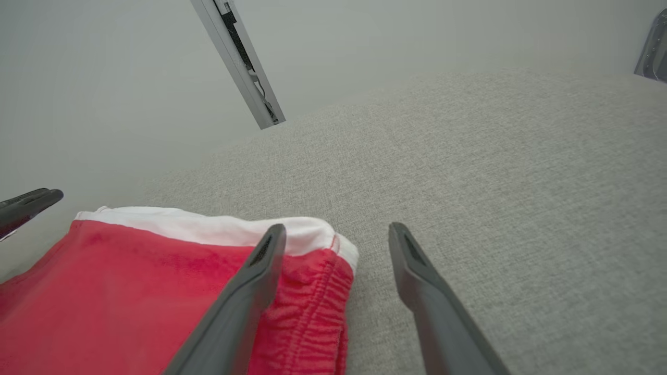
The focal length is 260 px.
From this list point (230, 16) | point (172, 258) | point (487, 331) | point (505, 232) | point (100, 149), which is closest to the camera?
point (487, 331)

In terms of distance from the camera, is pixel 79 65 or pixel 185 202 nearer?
pixel 185 202

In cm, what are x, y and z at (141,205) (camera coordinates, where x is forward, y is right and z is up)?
(26.0, -19.6, -2.0)

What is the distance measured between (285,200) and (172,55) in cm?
48.1

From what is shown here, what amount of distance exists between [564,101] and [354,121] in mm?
172

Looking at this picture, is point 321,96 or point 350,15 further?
point 321,96

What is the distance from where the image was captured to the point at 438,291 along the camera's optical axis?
7.3 cm

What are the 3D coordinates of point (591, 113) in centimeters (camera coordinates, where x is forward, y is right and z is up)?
(17.5, 18.3, 5.2)

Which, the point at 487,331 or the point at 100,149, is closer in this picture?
the point at 487,331

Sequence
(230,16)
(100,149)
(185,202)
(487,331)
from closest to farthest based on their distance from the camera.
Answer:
1. (487,331)
2. (185,202)
3. (230,16)
4. (100,149)

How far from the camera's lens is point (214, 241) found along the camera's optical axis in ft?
0.489

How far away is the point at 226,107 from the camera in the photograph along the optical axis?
1.844ft

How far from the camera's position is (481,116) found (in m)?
0.207

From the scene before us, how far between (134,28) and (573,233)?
0.655 metres

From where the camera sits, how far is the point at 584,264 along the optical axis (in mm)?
105

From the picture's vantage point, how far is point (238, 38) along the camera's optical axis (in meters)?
0.478

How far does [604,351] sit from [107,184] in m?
0.855

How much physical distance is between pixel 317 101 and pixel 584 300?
0.564 metres

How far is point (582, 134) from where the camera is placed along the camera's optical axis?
16.1 centimetres

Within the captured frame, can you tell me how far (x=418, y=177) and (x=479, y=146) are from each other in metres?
0.051

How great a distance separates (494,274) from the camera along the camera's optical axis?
114 mm

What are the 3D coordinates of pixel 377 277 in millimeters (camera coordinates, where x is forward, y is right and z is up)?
(127, 22, -45)

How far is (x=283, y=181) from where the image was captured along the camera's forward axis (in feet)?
0.697
